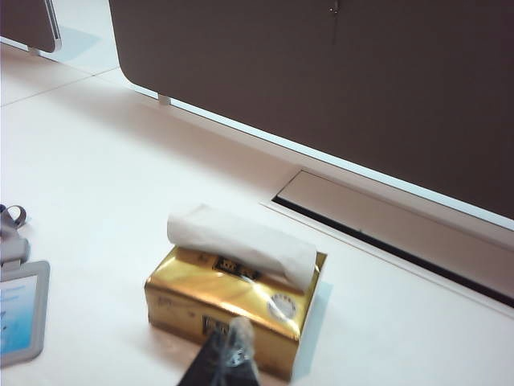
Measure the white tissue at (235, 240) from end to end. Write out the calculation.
Physical size: about 13.1 cm
Opposite edges: (169, 216), (313, 269)
Size in the image = sqrt((313 - 169)^2 + (269 - 216)^2) = 153 px
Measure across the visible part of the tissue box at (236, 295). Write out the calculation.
Physical size: about 13.1 cm
Opposite edges: (154, 271), (306, 317)
Size in the image = sqrt((306 - 154)^2 + (317 - 271)^2) = 159 px
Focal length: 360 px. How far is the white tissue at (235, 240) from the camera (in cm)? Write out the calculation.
Distance = focal length * physical size / size in the image = 360 * 13.1 / 153 = 30.8 cm
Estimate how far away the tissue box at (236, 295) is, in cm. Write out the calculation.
Distance = focal length * physical size / size in the image = 360 * 13.1 / 159 = 29.7 cm
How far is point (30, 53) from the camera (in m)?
0.864
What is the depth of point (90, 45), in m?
0.946
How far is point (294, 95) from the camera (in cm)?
53.6
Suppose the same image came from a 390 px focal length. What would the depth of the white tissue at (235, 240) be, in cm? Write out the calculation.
Distance = focal length * physical size / size in the image = 390 * 13.1 / 153 = 33.4 cm
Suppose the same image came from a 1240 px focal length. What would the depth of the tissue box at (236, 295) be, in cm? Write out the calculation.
Distance = focal length * physical size / size in the image = 1240 * 13.1 / 159 = 102.2 cm
